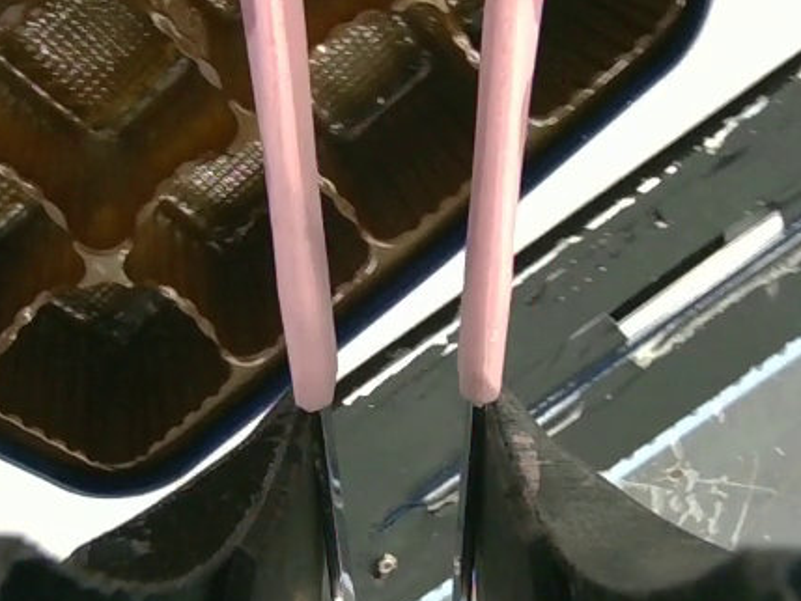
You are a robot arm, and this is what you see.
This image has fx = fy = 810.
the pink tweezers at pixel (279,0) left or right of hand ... left
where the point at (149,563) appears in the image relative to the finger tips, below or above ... below
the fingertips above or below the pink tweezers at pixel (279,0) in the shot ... below
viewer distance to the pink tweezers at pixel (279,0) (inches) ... 4
